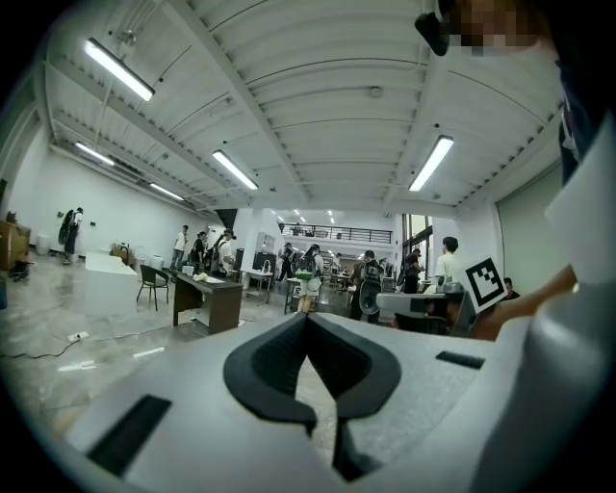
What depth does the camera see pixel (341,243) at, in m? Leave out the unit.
5.596
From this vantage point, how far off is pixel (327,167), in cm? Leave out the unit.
247.4
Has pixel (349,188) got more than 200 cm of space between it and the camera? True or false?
true
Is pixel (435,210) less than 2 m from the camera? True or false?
false
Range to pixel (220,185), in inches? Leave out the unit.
124.0
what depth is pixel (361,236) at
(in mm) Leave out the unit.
5821
